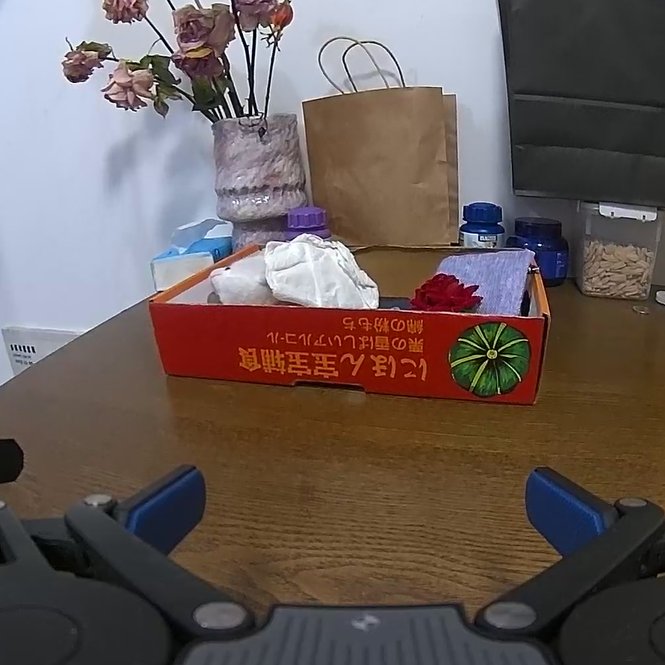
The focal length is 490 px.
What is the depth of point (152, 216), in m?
0.827
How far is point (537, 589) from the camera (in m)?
0.061
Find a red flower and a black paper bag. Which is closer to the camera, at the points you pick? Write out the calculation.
Red flower: pixel (441, 293), depth ~ 40.3 cm
Black paper bag: pixel (603, 44), depth ~ 45.0 cm
Depths: 40.3 < 45.0
Answer: red flower
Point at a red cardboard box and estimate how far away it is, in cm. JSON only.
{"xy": [407, 352], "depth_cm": 35.4}
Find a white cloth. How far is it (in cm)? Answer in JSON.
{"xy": [308, 272], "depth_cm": 42.9}
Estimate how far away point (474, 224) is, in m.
0.633
